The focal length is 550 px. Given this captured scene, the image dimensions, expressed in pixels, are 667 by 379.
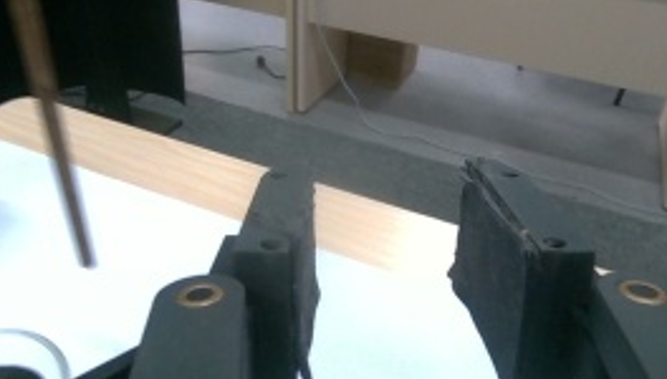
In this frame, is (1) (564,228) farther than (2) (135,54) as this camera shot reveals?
No

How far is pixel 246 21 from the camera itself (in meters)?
2.622

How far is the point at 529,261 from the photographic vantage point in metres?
0.074

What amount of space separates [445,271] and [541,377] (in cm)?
33.5

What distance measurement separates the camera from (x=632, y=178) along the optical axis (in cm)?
166.2

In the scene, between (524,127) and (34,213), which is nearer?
(34,213)

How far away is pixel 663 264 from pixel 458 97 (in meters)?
0.941

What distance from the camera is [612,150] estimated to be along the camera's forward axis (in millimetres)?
1794

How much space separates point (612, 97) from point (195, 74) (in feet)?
5.302

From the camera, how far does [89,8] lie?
1.436 m

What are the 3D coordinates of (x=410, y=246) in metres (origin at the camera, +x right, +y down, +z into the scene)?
(0.060, 0.044, 0.430)

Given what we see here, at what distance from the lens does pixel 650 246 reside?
1.415m

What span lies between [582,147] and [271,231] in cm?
191.2

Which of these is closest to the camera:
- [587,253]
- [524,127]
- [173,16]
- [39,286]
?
[587,253]

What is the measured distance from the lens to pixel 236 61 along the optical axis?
223.7cm

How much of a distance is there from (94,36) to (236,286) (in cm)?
160.7

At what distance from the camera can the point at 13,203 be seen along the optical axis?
0.426m

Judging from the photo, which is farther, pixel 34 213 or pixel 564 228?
pixel 34 213

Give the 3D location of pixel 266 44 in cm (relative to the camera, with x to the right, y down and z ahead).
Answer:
(-29.3, -64.0, 239.6)

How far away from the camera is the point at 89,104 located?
1.646 metres

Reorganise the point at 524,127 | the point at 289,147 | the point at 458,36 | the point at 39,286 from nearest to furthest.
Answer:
the point at 39,286, the point at 458,36, the point at 289,147, the point at 524,127

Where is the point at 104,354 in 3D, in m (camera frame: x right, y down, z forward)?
(-0.131, 0.095, 0.318)

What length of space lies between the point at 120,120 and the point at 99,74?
6.58 inches
